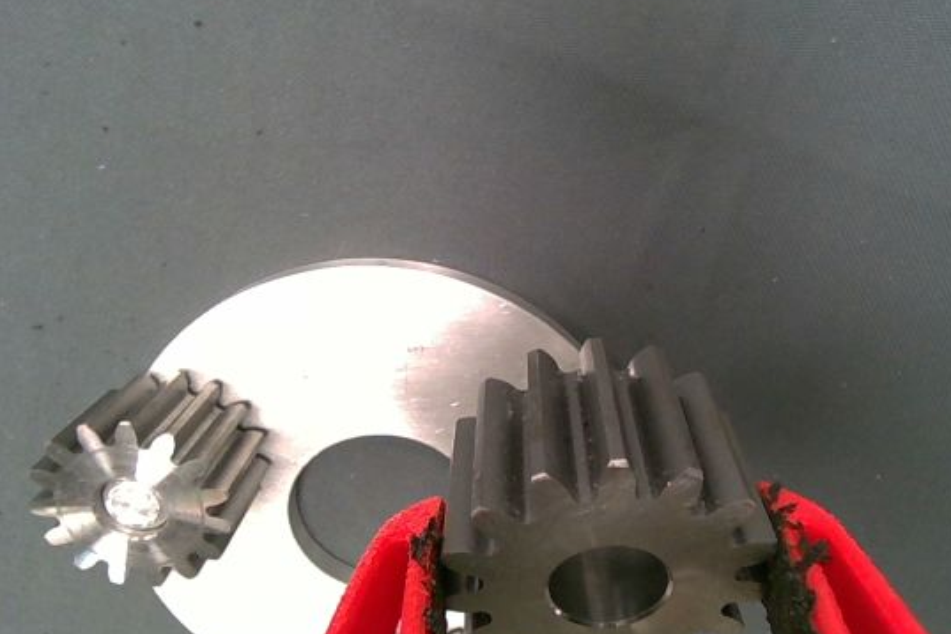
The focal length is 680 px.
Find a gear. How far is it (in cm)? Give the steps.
Position in the image: (608, 535)
Endpoints: (448, 509), (762, 509)
Size in pixels = 762 - 448 = 314 px
True size ≈ 3.8 cm
Distance = focal length · true size / size in pixels = 680 · 3.8 / 314 = 8.2 cm
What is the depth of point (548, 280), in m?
0.167
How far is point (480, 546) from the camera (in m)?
0.081
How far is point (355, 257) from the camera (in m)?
0.161
